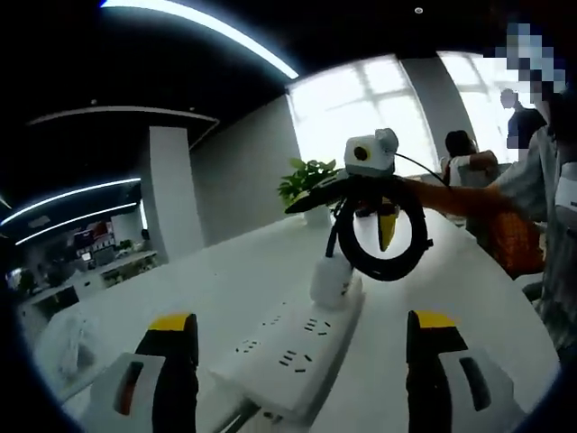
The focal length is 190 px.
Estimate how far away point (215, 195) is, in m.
3.280
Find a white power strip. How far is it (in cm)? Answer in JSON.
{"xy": [297, 346], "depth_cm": 13.9}
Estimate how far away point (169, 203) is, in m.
2.221
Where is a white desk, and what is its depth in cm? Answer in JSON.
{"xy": [226, 280], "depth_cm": 43.1}
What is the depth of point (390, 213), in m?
0.222
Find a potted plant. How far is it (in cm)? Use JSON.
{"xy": [307, 180], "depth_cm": 95.6}
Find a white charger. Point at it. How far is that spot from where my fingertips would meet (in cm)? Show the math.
Where the fingertips would meet: at (294, 301), depth ~ 12.4 cm
White charger: at (332, 282), depth ~ 18.0 cm
Forward = object depth - fingertip depth = 18.0 - 12.4 = 5.6 cm
Right of the fingertips ~ 3.6 cm
Down from the fingertips ~ 0.3 cm
Distance = sqrt(forward**2 + right**2 + down**2) = sqrt(5.6**2 + 3.6**2 + 0.3**2) = 6.7 cm
